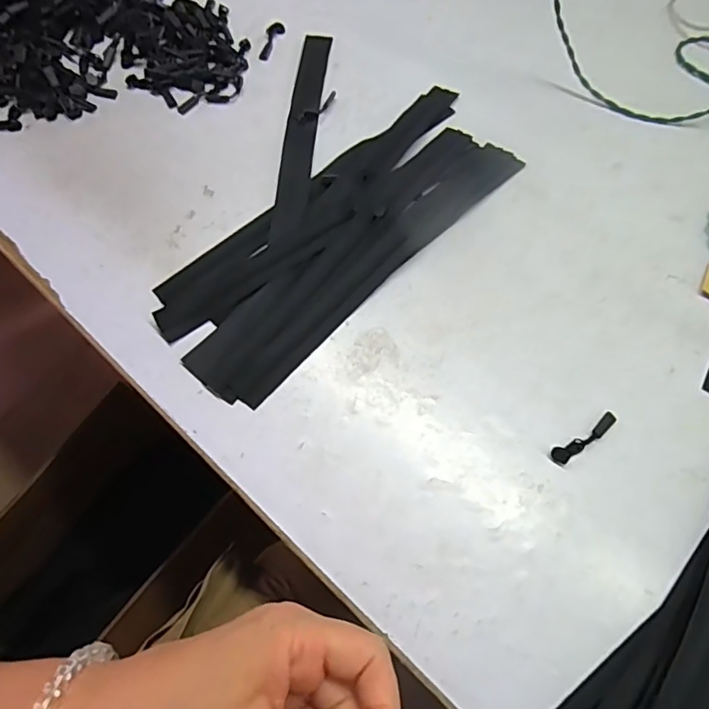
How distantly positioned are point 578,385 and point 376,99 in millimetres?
362

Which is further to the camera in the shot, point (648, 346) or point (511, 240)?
point (511, 240)

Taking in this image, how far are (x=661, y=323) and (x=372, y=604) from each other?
0.329 m

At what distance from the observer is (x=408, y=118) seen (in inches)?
20.83

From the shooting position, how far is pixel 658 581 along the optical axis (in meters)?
0.363

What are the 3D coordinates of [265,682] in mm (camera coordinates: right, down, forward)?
(-36, 133, 212)

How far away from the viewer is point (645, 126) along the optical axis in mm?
534

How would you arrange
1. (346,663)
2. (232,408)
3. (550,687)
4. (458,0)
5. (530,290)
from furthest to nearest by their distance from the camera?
(458,0) > (530,290) > (232,408) > (550,687) > (346,663)

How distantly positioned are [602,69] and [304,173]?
34.8 centimetres

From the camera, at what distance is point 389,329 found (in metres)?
0.441

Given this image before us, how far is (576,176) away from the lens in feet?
1.667

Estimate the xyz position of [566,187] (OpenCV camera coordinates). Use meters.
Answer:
(0.205, -0.161, 0.504)

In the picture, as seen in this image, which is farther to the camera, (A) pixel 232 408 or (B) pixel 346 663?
(A) pixel 232 408

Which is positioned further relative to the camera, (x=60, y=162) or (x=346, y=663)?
(x=60, y=162)

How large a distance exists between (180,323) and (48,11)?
419 millimetres

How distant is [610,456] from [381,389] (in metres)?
0.182

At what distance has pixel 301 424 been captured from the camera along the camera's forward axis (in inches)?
16.05

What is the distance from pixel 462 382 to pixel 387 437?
78 millimetres

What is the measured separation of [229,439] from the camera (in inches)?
15.83

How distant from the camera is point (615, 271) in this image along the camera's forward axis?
468mm

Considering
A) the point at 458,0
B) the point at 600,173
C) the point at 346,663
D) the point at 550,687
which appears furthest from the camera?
the point at 458,0

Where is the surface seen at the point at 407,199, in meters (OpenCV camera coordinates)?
(0.049, -0.143, 0.483)

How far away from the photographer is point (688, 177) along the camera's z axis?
0.506m
